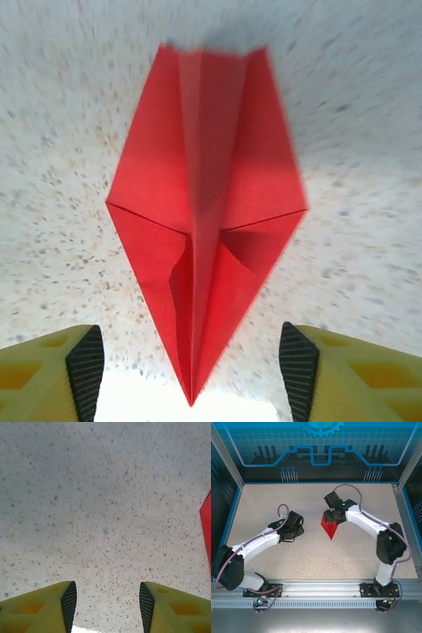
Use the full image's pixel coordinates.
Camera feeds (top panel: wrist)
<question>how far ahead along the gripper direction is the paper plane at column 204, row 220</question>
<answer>Projected onto the approach axis, the distance from the fingertips to the paper plane at column 204, row 220 comes to 10.6 centimeters.</answer>
